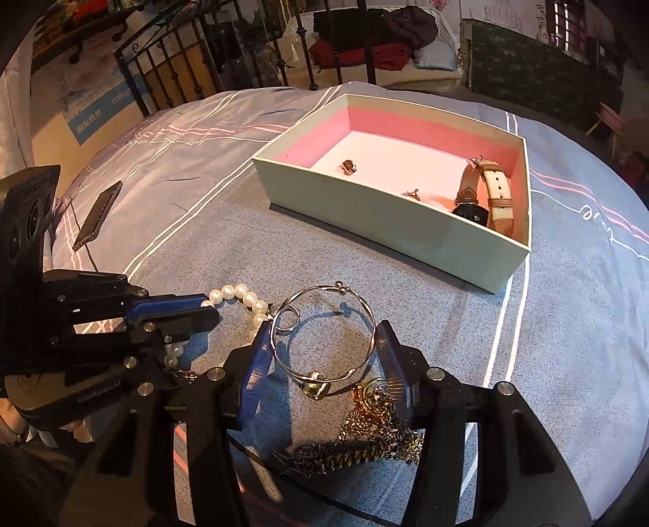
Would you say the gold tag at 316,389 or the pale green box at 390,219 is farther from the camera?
pale green box
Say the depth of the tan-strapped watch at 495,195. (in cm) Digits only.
12.0
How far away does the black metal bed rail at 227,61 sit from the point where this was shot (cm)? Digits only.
109.1
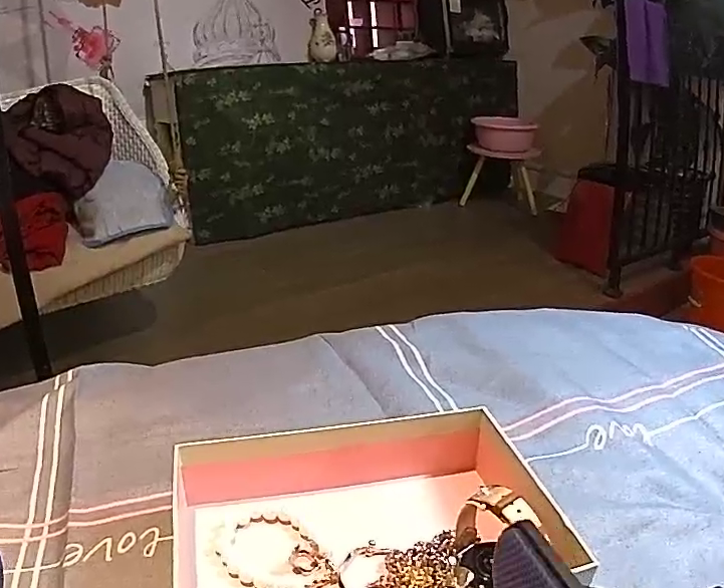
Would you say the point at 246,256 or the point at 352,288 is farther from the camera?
point at 246,256
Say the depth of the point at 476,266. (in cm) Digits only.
230.0
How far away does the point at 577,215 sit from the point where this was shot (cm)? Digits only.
221.7
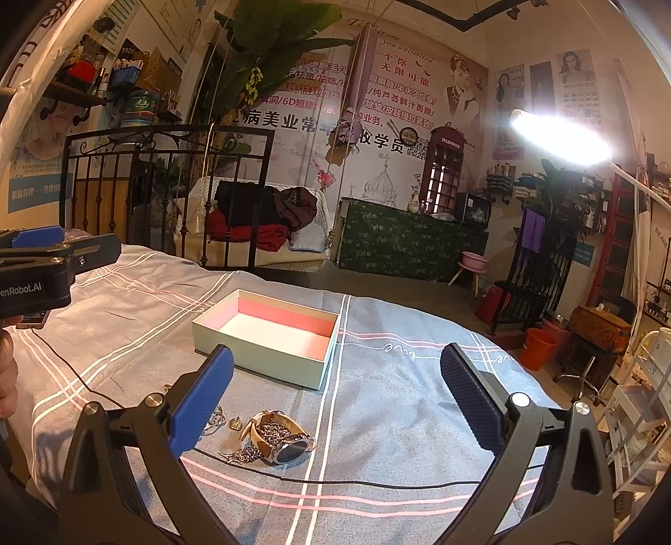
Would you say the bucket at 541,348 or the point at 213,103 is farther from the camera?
point at 213,103
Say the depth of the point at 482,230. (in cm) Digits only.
297.0
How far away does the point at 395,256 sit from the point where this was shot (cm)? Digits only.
278.6
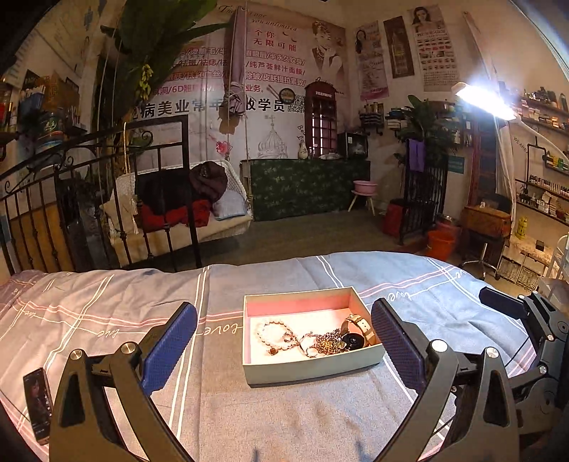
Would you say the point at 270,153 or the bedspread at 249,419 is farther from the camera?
point at 270,153
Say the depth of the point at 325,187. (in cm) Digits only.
287.2
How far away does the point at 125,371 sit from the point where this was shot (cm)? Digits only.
5.0
